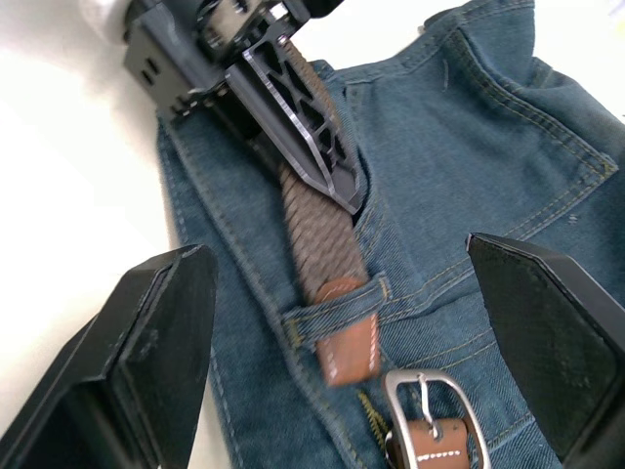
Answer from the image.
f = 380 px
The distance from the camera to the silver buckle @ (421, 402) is 146 mm.
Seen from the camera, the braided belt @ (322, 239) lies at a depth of 152 mm.
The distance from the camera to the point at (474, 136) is 255 mm.
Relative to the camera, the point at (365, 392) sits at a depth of 141 mm.
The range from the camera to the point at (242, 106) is 143 mm.
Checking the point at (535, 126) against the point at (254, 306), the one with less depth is the point at (254, 306).
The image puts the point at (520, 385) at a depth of 79 mm.
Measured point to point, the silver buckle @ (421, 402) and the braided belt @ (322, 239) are 73 mm apart.
